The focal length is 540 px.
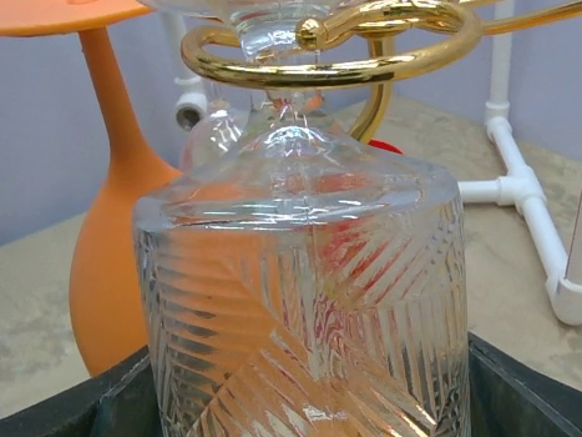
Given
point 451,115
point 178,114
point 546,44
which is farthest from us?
point 451,115

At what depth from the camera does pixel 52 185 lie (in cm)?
73.2

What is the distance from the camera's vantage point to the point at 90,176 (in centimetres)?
75.3

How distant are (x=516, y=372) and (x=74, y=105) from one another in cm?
70.6

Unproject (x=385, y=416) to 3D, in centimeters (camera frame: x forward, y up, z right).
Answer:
(8.9, -3.3, 1.6)

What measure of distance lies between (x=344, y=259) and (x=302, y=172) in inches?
0.65

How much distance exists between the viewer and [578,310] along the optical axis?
17.32 inches

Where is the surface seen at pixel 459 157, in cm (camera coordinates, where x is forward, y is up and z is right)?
(72.5, 8.2, 23.0)

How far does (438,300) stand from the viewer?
9.0 cm

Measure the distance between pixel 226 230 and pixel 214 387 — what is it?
0.088ft

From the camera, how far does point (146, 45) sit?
0.727m

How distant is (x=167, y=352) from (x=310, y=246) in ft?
0.109

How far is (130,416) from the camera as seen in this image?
9.2cm

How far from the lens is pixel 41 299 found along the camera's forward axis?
595 mm

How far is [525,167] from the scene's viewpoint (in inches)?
24.48

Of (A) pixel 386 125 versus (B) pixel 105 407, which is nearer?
(B) pixel 105 407

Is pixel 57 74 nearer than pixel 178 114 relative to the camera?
No

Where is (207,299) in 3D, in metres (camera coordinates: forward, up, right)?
(0.087, -0.013, -0.013)

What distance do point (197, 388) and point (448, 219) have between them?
0.168 feet

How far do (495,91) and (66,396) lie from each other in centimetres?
74.3

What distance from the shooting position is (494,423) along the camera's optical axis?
3.76 inches

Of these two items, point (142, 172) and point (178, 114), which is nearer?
point (142, 172)

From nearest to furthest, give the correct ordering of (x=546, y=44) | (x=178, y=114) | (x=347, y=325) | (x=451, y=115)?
1. (x=347, y=325)
2. (x=178, y=114)
3. (x=546, y=44)
4. (x=451, y=115)
